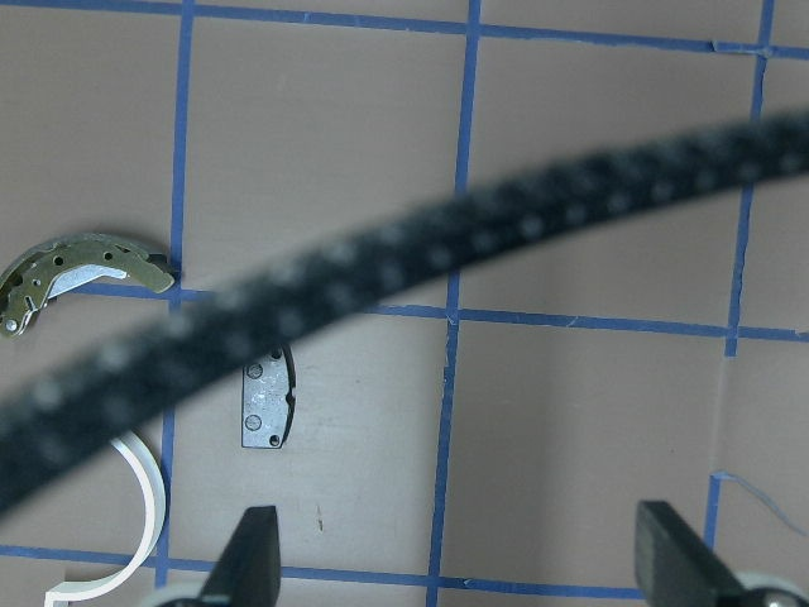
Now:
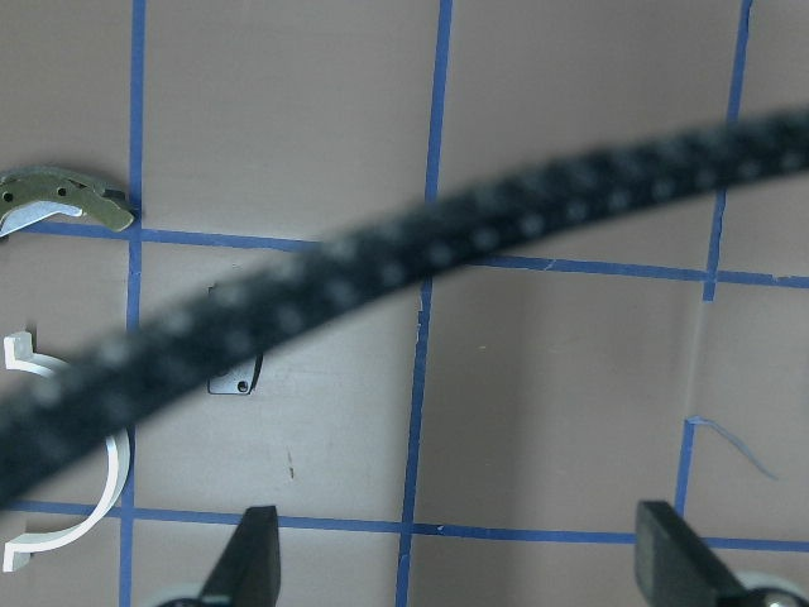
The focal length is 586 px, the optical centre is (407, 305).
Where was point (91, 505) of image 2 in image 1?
[129, 554]
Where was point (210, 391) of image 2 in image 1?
[243, 444]
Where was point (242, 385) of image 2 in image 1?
[273, 438]
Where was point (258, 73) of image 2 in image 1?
[292, 144]
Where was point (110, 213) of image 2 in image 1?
[152, 275]
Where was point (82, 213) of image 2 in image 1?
[126, 275]
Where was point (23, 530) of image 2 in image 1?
[62, 578]
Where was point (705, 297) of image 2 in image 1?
[728, 353]
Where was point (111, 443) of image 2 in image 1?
[148, 490]
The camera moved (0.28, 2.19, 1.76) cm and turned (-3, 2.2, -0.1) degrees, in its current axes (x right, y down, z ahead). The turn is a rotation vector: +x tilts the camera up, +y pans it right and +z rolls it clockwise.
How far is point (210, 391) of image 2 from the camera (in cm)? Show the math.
In image 1: (243, 444)
Lens distortion: small
With the camera's turn undone = (243, 444) rotated by (3, -2.2, 0.1) degrees = (220, 413)
Disparity in y = 413 - 391 = 22 px
Pixels from centre = 413 - 305 = 108 px
Depth = (focal length * move down - pixels from centre * move ahead) / disparity = (586 * 2.19 - 108 * 1.76) / 22 = (1283.34 - 190.08) / 22 = 1093.26 / 22 = 49.7 cm
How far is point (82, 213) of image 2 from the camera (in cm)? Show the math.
In image 1: (126, 275)
Lens distortion: small
With the camera's turn undone = (126, 275) rotated by (3, -2.2, 0.1) degrees = (97, 243)
Disparity in y = 243 - 213 = 30 px
Pixels from centre = 243 - 305 = -62 px
Depth = (focal length * move down - pixels from centre * move ahead) / disparity = (586 * 2.19 - (-62) * 1.76) / 30 = (1283.34 - (-109.12)) / 30 = 1392.46 / 30 = 46.4 cm
